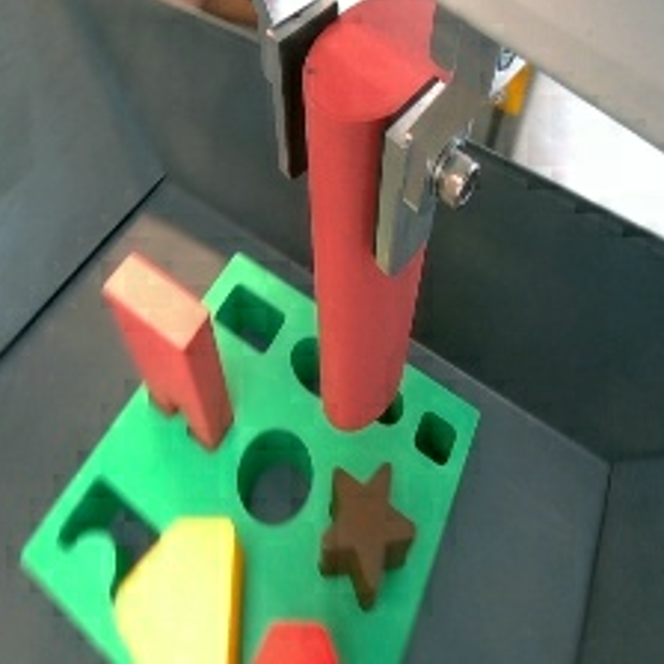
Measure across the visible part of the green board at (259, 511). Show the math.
True span ≈ 23.0 cm
Edges: (119, 418), (415, 615)
Apparent span = √((415 - 119)² + (615 - 418)²) = 356 px
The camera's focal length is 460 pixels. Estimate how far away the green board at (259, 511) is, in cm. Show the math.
Distance from the camera = focal length × true span / apparent span = 460 × 23.0 / 356 = 29.7 cm
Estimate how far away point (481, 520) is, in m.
0.360
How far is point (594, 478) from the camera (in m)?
0.377
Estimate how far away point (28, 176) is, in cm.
44.4
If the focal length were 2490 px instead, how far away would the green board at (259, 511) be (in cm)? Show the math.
Distance from the camera = focal length × true span / apparent span = 2490 × 23.0 / 356 = 160.9 cm
